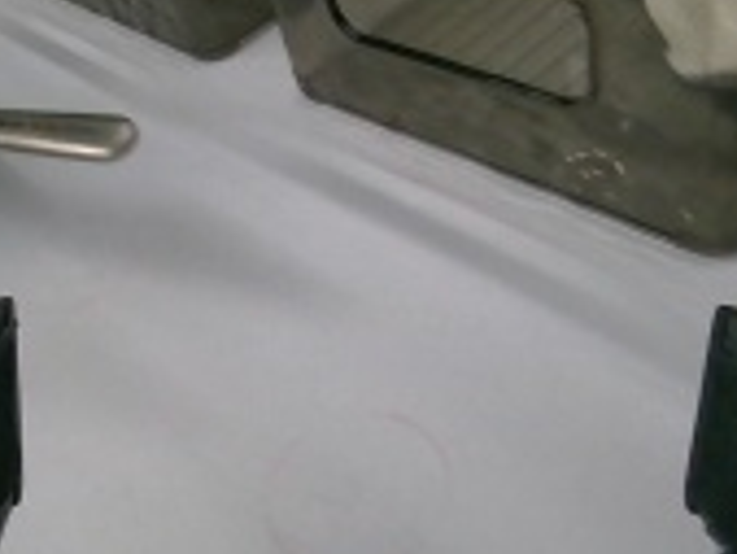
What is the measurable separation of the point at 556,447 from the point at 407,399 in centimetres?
3.4

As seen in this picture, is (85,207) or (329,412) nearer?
(329,412)

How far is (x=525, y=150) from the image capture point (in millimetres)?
243

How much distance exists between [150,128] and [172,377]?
113 millimetres

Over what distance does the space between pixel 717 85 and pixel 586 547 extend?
9.2 cm

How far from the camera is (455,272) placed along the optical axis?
9.34 inches

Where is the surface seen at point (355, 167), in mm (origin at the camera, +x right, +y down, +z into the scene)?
(-4, -31, 274)

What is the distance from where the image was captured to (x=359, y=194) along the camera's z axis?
0.27 meters

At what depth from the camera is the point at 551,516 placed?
0.19m

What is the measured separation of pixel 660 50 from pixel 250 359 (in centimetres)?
11.4

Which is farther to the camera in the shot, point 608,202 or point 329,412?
point 608,202

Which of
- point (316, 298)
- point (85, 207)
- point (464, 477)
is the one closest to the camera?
point (464, 477)

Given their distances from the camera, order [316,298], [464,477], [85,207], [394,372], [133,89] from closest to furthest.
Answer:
1. [464,477]
2. [394,372]
3. [316,298]
4. [85,207]
5. [133,89]

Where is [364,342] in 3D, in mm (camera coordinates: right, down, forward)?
(-2, 16, 227)

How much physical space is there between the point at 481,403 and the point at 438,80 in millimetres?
88

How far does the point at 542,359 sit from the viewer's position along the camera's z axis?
0.21 meters

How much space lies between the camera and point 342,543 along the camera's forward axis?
19.0 centimetres

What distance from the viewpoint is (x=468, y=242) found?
0.799 ft

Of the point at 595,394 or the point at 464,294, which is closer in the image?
the point at 595,394

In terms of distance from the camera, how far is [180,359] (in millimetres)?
235

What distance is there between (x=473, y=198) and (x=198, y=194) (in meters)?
0.08

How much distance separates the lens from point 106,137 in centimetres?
20.9

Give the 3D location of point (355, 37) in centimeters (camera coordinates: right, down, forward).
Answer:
(-0.4, -6.6, 26.3)
